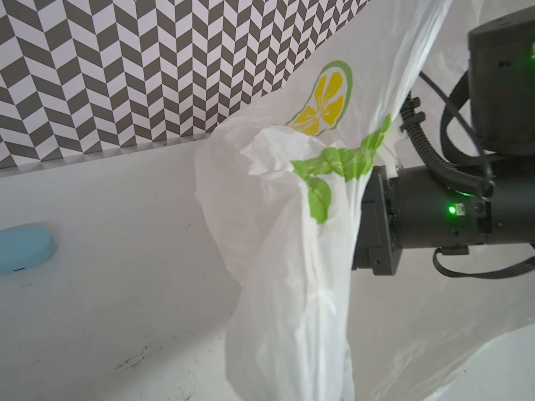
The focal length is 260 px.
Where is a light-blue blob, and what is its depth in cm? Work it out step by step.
Position in the image: (13, 249)
Edge pixels: (7, 228), (19, 271)
Apparent span = √((19 - 7)² + (271 - 228)²) = 45 px
Physical span ≈ 4.8 cm
Depth = focal length · physical span / apparent span = 260 · 4.8 / 45 = 27.7 cm
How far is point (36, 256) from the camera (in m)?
0.272
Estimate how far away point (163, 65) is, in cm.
39.9
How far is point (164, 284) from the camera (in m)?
0.306
